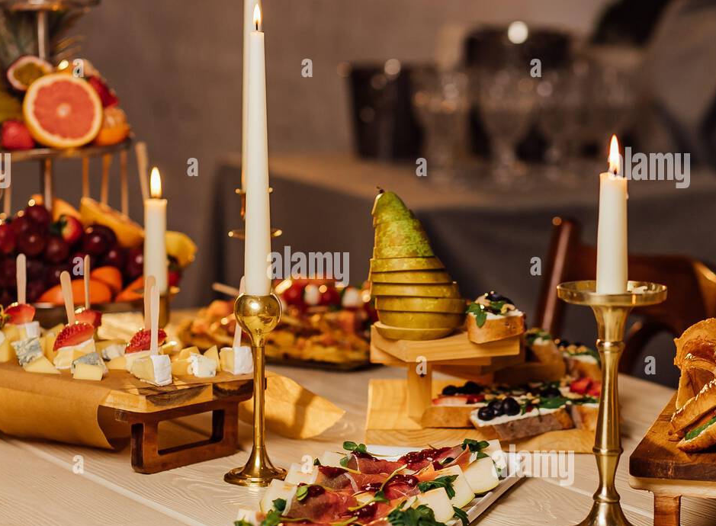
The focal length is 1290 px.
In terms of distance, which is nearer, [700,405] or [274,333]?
[700,405]

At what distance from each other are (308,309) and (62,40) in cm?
62

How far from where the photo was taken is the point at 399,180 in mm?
3724

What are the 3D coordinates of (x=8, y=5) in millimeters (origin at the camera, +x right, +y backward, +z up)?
(-552, -2027, 407)

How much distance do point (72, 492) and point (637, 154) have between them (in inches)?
115

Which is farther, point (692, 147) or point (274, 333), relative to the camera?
point (692, 147)

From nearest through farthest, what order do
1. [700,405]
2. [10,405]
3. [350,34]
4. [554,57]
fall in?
[700,405], [10,405], [554,57], [350,34]

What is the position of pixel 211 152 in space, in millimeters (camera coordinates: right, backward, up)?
(-631, -5532, 475)

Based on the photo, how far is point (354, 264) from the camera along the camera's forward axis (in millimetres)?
3461

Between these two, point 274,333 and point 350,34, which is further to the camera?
point 350,34

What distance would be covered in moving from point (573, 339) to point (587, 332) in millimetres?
70

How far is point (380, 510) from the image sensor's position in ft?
3.92

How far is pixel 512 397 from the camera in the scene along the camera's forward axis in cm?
154

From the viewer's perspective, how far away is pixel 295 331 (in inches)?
77.4

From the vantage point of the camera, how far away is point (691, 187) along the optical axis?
11.8 feet

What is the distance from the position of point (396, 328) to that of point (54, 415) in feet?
1.33

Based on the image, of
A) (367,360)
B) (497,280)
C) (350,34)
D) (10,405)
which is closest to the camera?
(10,405)

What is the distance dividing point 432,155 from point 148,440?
2.53m

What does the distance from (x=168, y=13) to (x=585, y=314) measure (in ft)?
9.95

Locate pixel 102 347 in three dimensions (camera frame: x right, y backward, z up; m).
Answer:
(-0.31, -1.54, -0.10)

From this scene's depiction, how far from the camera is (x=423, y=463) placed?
1.31 metres

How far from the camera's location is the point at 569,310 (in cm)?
321

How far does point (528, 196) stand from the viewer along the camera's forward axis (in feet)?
11.3
